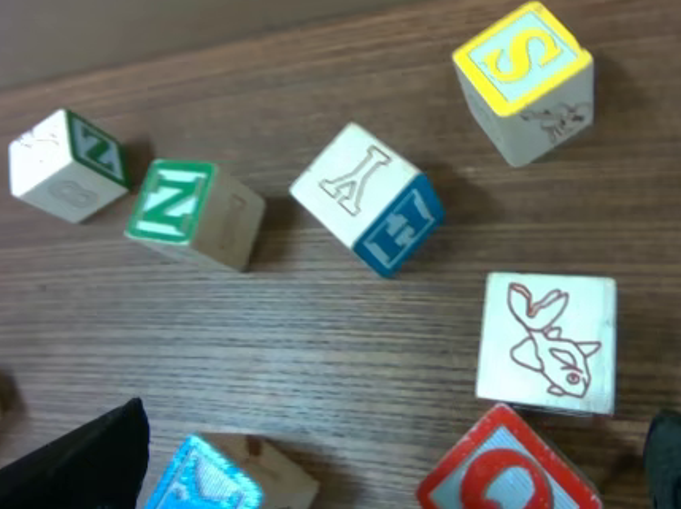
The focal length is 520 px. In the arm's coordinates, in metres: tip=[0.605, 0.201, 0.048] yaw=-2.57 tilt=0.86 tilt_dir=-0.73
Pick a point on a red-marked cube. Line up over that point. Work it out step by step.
Red-marked cube: pixel (505, 484)
Spot straight below the gripper: (457, 442)
Offset right in the picture ~ 0.017 m
Offset up in the picture ~ -0.009 m
Picture right, in the arm's axes = (cos(yaw), sin(yaw)) = (cos(-2.57), sin(-2.57)) = (-0.841, -0.541)
Picture up, in the arm's axes = (-sin(yaw), cos(yaw)) = (0.541, -0.841)
Move = offset right * picture right + offset up * picture up = 0.017 * (-0.841, -0.541) + (-0.009) * (0.541, -0.841) = (-0.019, -0.002) m
Goal = tip + move = (0.605, 0.201) + (-0.019, -0.002) = (0.586, 0.199) m
Distance to move = sqrt((-0.019)**2 + (-0.002)**2) = 0.019 m
Lined up before the move (within 0.02 m)? 0.019 < 0.02, so yes
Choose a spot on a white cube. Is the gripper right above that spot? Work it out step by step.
White cube: pixel (548, 343)
Spot straight below the gripper: (457, 442)
Offset right in the picture ~ 0.028 m
Offset up in the picture ~ 0.020 m
Picture right, in the arm's axes = (cos(yaw), sin(yaw)) = (cos(-2.57), sin(-2.57)) = (-0.841, -0.541)
Picture up, in the arm's axes = (-sin(yaw), cos(yaw)) = (0.541, -0.841)
Move = offset right * picture right + offset up * picture up = 0.028 * (-0.841, -0.541) + 0.020 * (0.541, -0.841) = (-0.013, -0.032) m
Goal = tip + move = (0.605, 0.201) + (-0.013, -0.032) = (0.592, 0.169) m
Distance to move = sqrt((-0.013)**2 + (-0.032)**2) = 0.035 m
Lined up (within 0.02 m)? 0.035 >= 0.02, so no
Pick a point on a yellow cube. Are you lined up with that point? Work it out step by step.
Yellow cube: pixel (526, 73)
Spot straight below the gripper: (457, 442)
Offset right in the picture ~ 0.030 m
Offset up in the picture ~ 0.093 m
Picture right, in the arm's axes = (cos(yaw), sin(yaw)) = (cos(-2.57), sin(-2.57)) = (-0.841, -0.541)
Picture up, in the arm's axes = (-sin(yaw), cos(yaw)) = (0.541, -0.841)
Move = offset right * picture right + offset up * picture up = 0.030 * (-0.841, -0.541) + 0.093 * (0.541, -0.841) = (0.025, -0.094) m
Goal = tip + move = (0.605, 0.201) + (0.025, -0.094) = (0.630, 0.107) m
Distance to move = sqrt(0.025**2 + (-0.094)**2) = 0.097 m
Lined up (within 0.02 m)? 0.097 >= 0.02, so no
